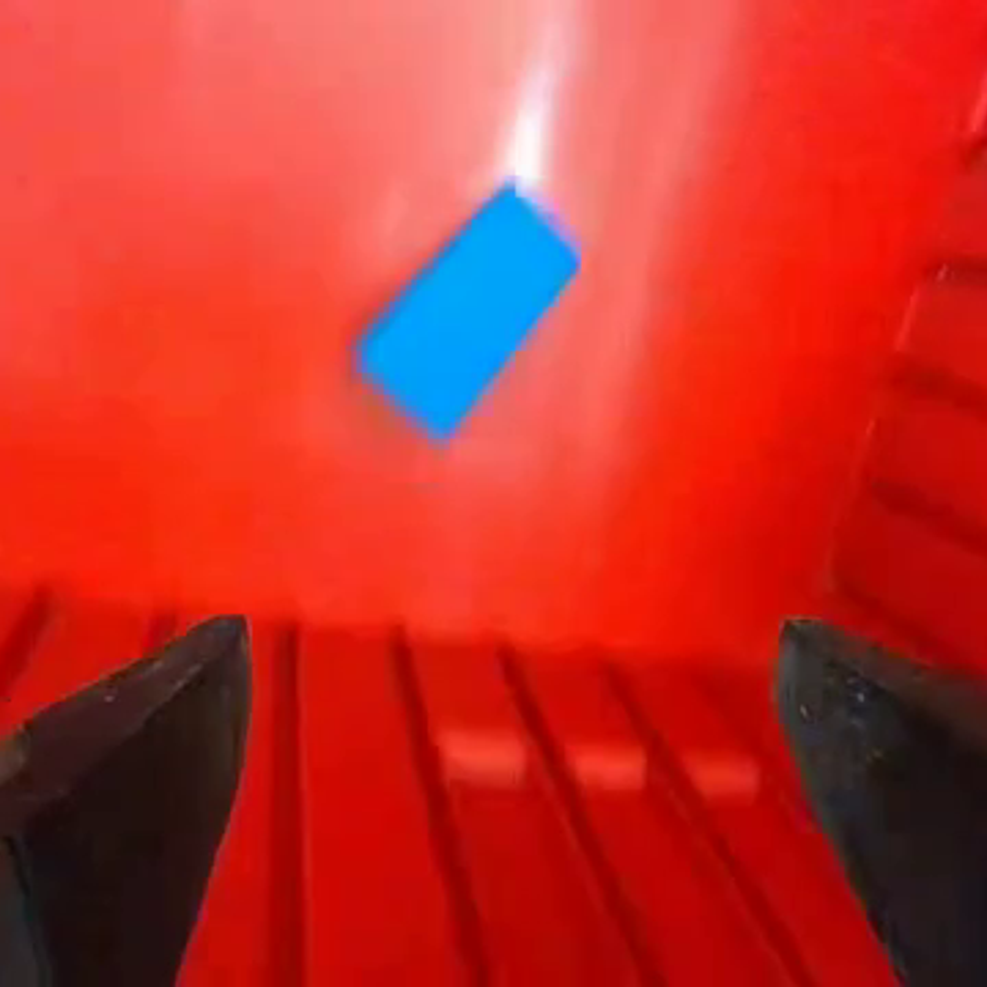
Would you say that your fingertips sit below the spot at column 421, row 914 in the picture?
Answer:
No.
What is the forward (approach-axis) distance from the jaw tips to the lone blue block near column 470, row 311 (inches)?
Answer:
That'd be 5.3 in.
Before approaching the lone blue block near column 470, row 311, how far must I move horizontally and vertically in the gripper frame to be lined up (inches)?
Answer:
It's 0.1 in to the left and 0.9 in up in the gripper's frame.
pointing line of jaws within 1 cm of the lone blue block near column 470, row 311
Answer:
No.
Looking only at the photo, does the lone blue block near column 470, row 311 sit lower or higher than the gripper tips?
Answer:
In the photo, the lone blue block near column 470, row 311 appears higher than the gripper tips.
